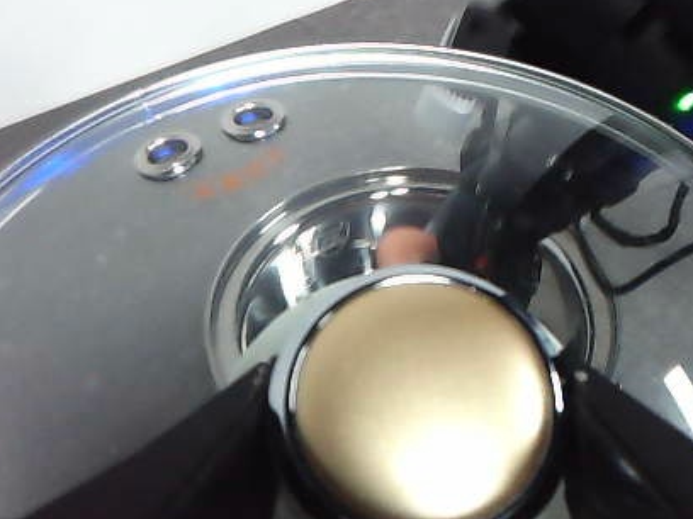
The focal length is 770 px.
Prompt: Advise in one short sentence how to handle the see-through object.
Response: Grip it firmly by its knob and lift it gently, keeping it level.

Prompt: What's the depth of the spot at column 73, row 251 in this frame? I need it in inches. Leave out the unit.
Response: 7.4

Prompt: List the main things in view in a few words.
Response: Clear lid, gold-topped knob, dark gripper, small green light

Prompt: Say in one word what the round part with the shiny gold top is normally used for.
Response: Lifting

